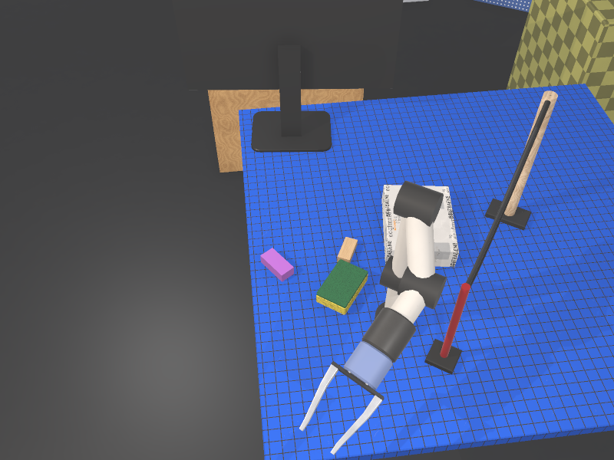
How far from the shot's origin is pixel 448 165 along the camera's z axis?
5.372ft

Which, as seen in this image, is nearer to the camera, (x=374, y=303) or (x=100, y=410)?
(x=374, y=303)

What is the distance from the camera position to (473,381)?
122.5 centimetres

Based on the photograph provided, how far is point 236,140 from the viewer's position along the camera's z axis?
2.434m

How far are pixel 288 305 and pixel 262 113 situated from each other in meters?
0.659

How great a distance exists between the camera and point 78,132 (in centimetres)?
272.9

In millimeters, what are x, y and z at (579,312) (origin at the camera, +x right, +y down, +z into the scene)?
(588, 178, 1332)

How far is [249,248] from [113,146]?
57.48 inches

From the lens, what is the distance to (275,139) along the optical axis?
169.6cm

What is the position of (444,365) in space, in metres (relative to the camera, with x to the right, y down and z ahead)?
(0.275, 0.270, 1.232)

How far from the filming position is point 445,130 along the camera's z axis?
1733mm

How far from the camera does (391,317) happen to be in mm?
1033

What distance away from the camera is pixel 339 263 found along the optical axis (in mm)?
1382

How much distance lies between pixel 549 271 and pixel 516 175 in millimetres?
323

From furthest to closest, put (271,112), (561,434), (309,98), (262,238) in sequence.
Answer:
1. (309,98)
2. (271,112)
3. (262,238)
4. (561,434)

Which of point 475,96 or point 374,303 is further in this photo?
point 475,96

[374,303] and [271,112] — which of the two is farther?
[271,112]

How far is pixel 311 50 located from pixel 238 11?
20.2cm

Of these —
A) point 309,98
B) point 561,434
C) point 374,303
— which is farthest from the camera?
point 309,98

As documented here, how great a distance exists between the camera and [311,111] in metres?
1.775

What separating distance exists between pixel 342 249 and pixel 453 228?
0.851 ft

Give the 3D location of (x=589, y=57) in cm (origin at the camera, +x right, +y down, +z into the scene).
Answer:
(90.2, -55.0, 197.1)

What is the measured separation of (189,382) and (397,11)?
4.084 feet
